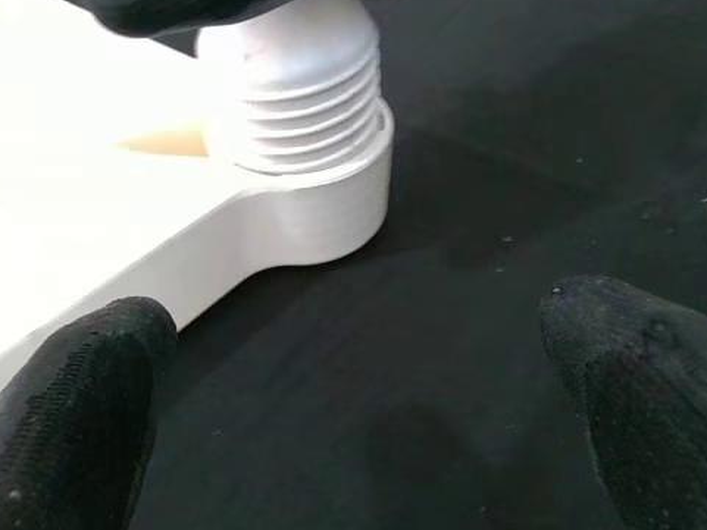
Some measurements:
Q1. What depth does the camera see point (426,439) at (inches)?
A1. Roughly 6.5 inches from the viewpoint.

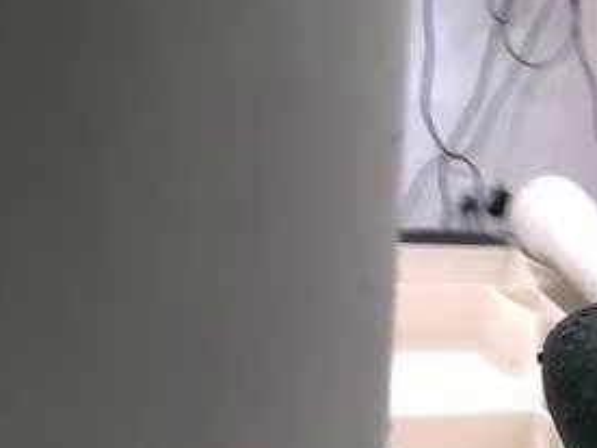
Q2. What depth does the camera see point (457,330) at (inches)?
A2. Roughly 18.9 inches from the viewpoint.

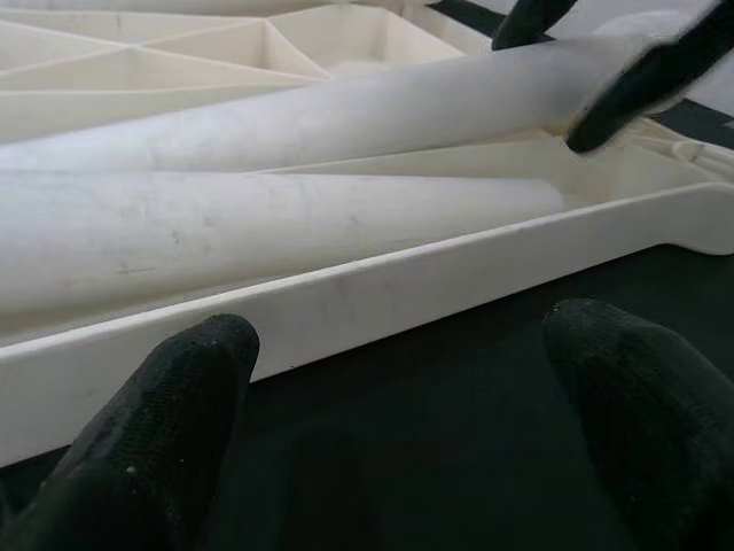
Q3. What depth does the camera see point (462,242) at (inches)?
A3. Roughly 5.5 inches from the viewpoint.

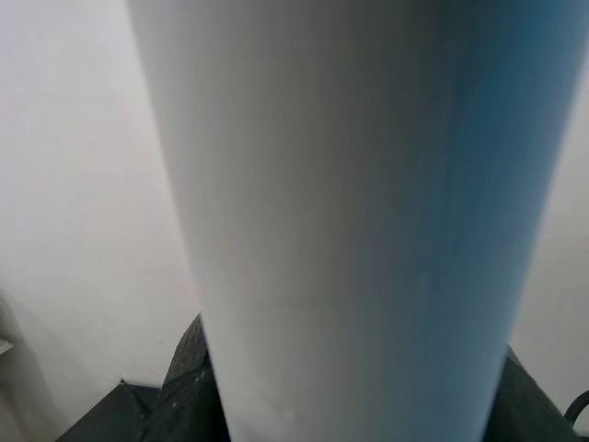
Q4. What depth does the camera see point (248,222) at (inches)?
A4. Roughly 2.4 inches from the viewpoint.

